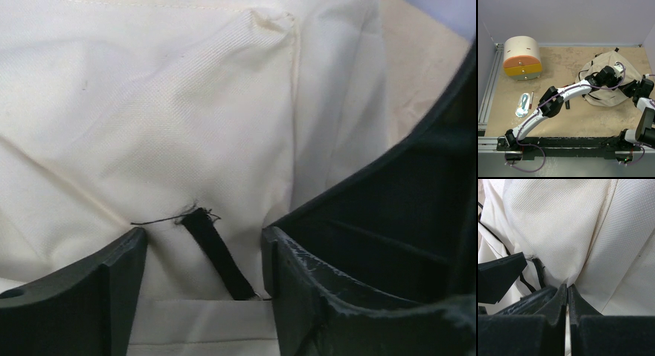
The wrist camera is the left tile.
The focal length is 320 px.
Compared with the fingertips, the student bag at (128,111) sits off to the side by 1.5 inches left.
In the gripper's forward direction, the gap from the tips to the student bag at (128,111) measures 1.6 inches.
